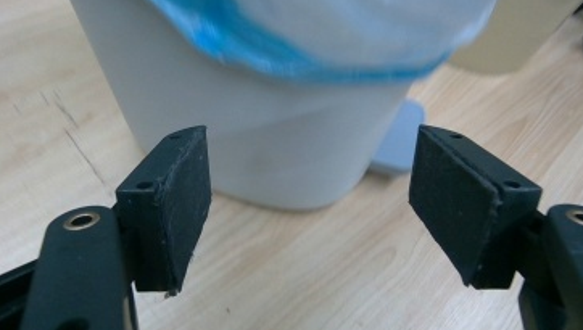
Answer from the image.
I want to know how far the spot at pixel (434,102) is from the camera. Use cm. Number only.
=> 32.1
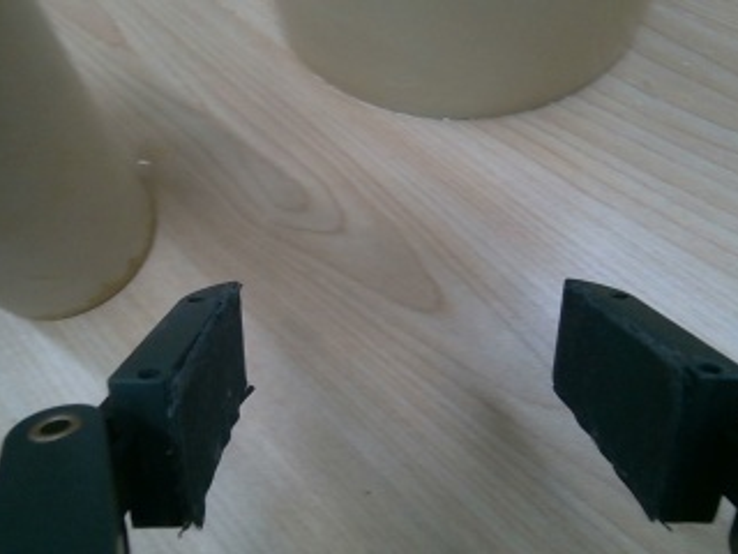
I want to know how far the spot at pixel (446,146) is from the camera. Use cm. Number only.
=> 15.5
